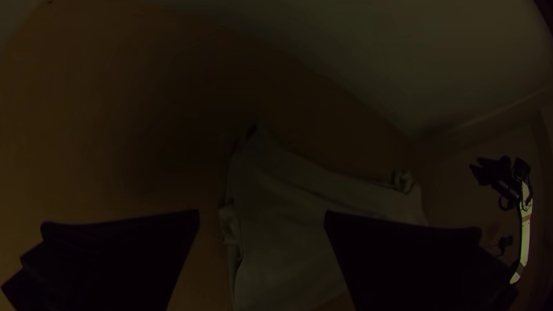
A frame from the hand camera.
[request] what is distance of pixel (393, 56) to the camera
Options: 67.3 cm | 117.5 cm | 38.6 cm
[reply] 38.6 cm
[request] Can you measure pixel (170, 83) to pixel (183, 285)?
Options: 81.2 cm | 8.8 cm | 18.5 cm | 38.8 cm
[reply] 18.5 cm
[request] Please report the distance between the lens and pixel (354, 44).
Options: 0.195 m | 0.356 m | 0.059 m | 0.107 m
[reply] 0.356 m
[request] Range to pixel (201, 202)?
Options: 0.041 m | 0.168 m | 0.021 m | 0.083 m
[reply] 0.168 m
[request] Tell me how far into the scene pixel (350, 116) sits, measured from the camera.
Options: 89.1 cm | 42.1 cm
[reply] 42.1 cm
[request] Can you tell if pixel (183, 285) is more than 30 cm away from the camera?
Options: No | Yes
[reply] No
